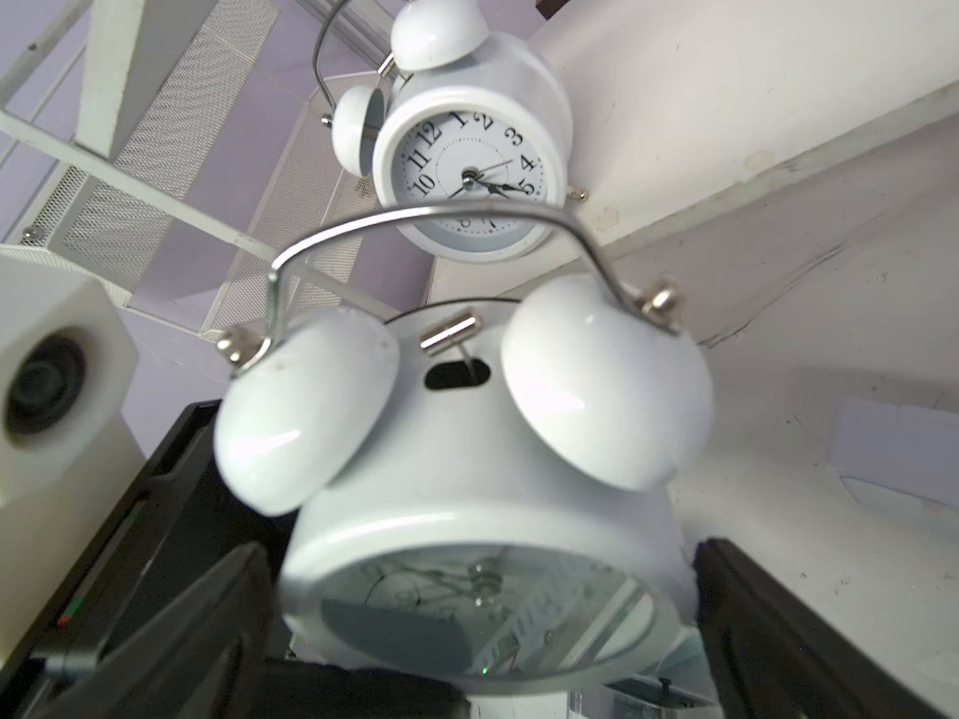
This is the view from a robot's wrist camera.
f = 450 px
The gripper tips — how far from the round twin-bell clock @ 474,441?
36mm
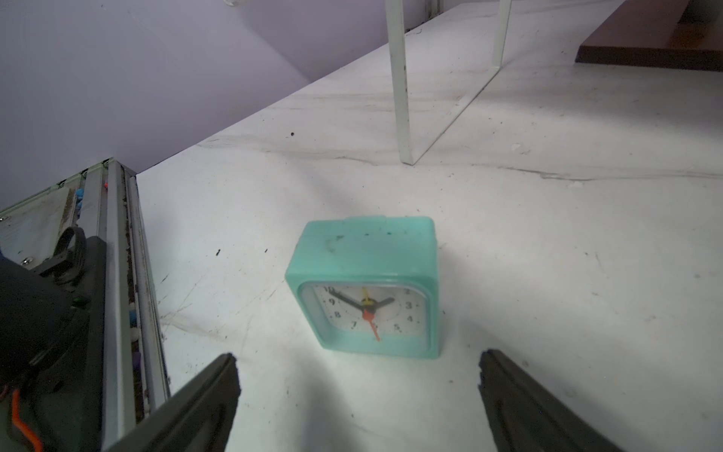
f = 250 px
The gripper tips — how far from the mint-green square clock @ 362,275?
32mm
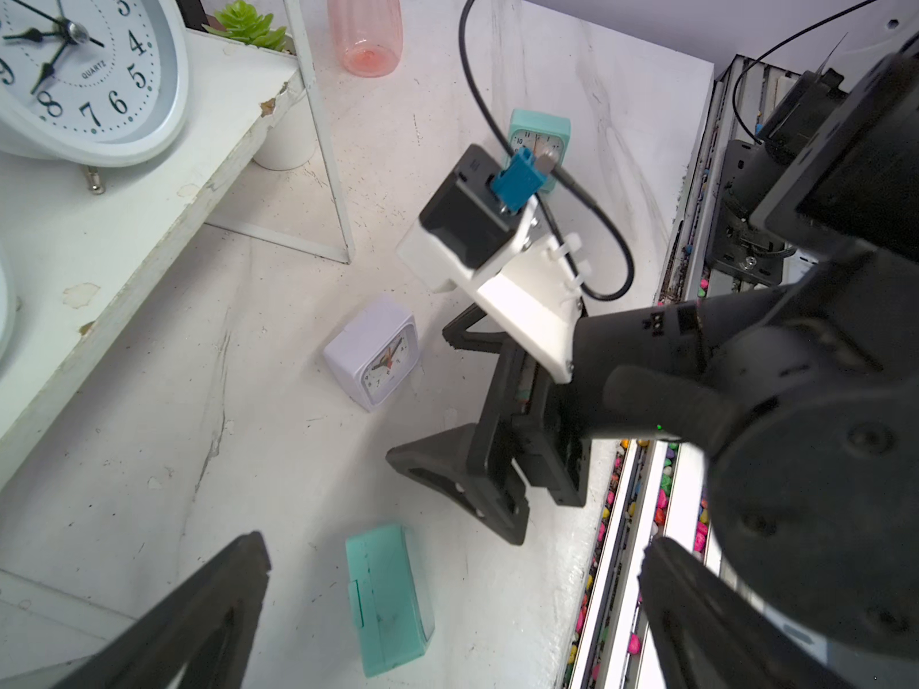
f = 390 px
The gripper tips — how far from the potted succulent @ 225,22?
423mm
